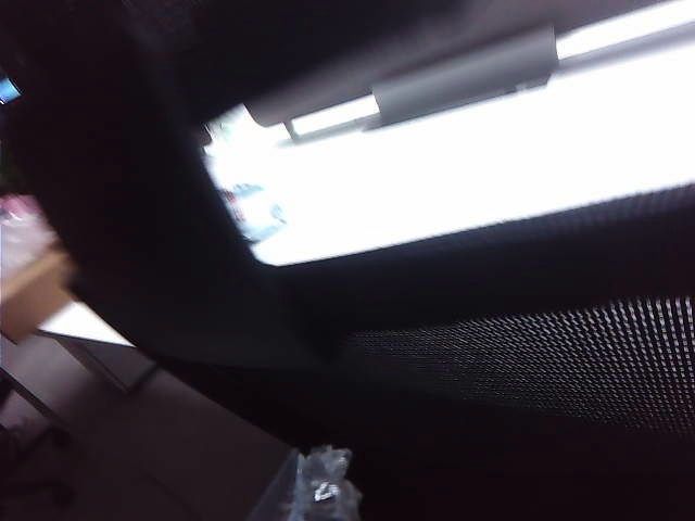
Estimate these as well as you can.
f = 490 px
I'd like the distance from the camera to the spot at x=363, y=223. In cm, please. Leave out the unit. Answer: 71.3
Assess if the spot at x=387, y=70 is at a larger distance from the camera than the spot at x=380, y=185. Answer yes or no. Answer: yes
Would you say the spot at x=463, y=208 lies more than 49 centimeters from where the camera is? Answer yes or no. Answer: yes
the spot at x=102, y=29 further from lens than the spot at x=579, y=406
Answer yes or no. Answer: no
How far away does the spot at x=64, y=361 sit from the point where this was shot in cm? Leave out the unit. Answer: 257.3
Give me the direct distance from the spot at x=363, y=223 to the spot at x=463, y=208. In cm, please. Leave out the unit. Answer: 15.4
How far off is the spot at x=102, y=29 from the spot at x=387, y=70 in cm? Leave out the unit. Answer: 98.6
